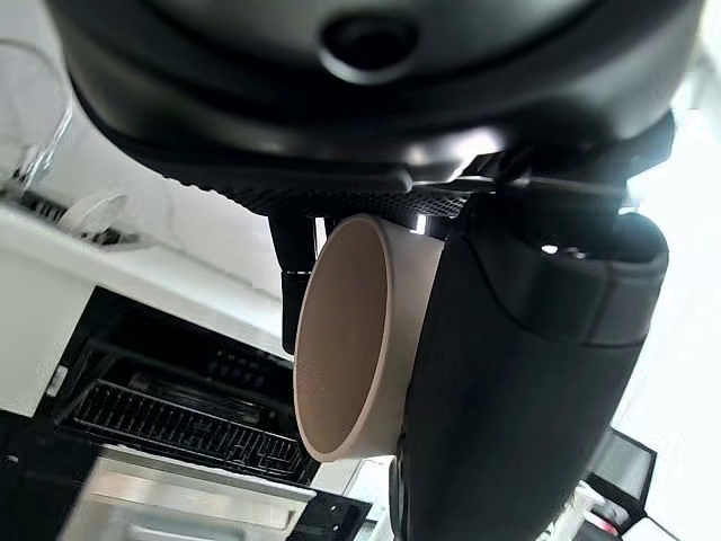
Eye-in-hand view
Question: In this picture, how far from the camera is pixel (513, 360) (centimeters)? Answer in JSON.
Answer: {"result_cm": 6.1}

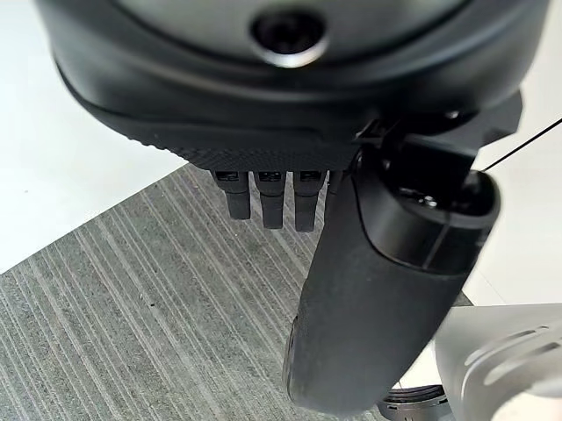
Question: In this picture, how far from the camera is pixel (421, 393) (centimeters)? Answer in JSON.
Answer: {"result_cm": 26.4}

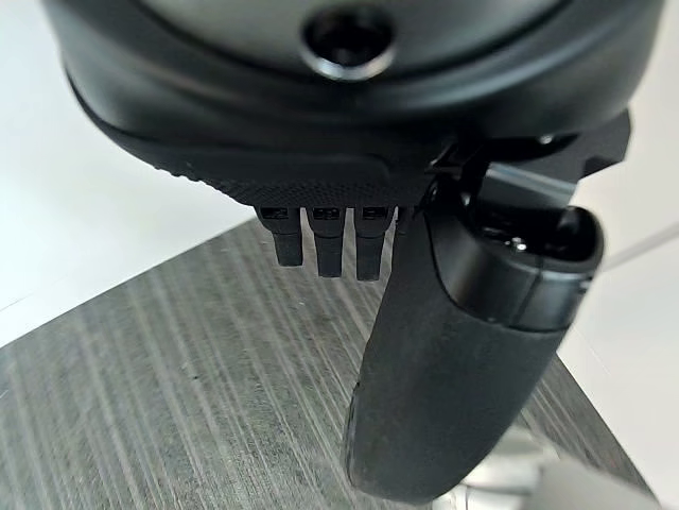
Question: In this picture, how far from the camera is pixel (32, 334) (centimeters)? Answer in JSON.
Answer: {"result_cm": 62.9}

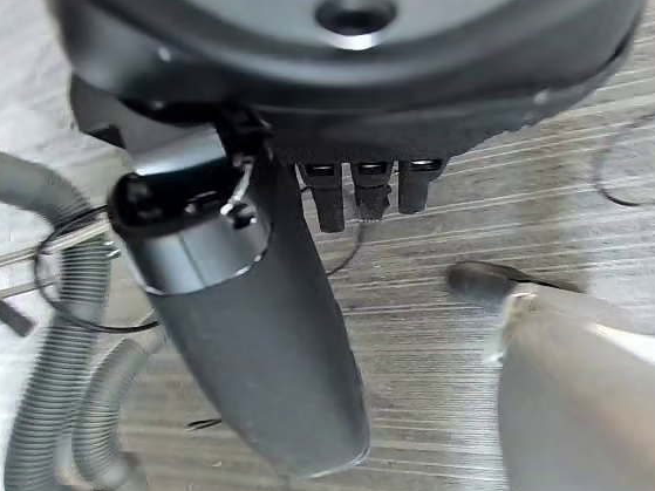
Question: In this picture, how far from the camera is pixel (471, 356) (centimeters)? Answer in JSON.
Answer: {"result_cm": 59.8}

